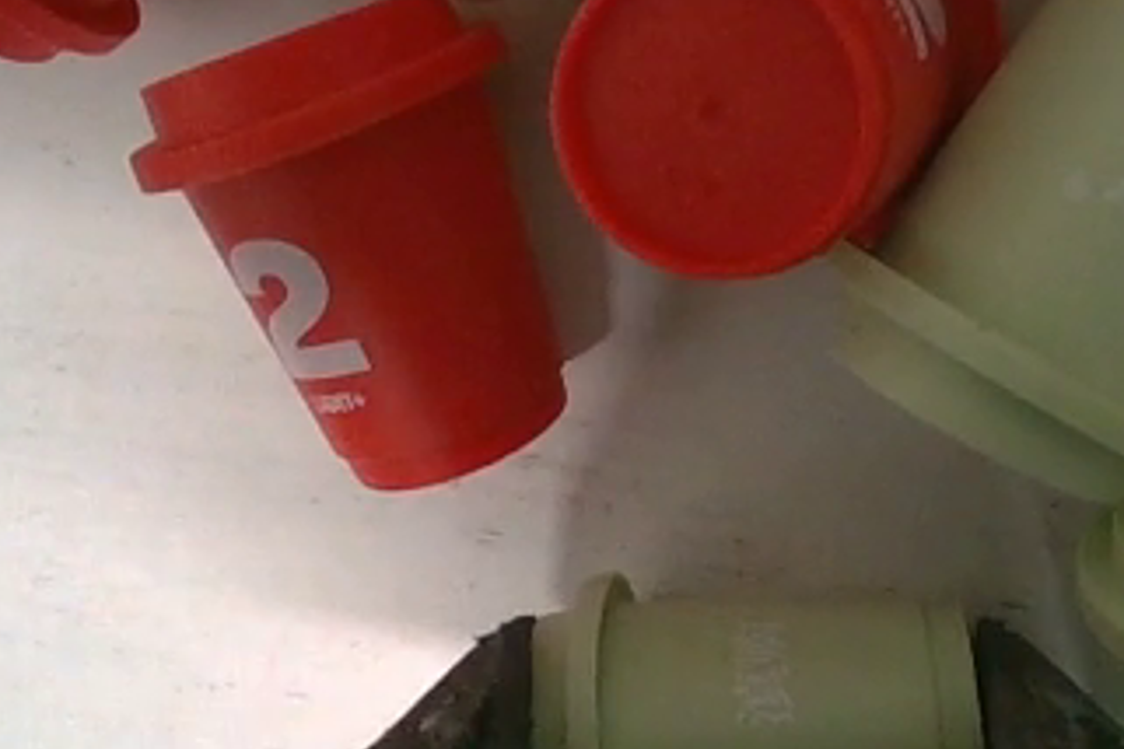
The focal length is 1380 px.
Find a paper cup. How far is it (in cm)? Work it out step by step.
Position in the image: (334, 155)
Edges: (294, 37), (453, 478)
Size in the image = √((453 − 294)² + (478 − 37)²) = 469 px
True size ≈ 4.3 cm
Depth = focal length × true size ÷ size in the image = 1380 × 4.3 ÷ 469 = 12.7 cm
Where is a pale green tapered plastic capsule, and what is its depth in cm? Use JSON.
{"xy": [723, 743], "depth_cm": 12.5}
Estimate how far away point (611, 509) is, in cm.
15.7
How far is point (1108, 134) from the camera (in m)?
0.10
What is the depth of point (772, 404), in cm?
14.8
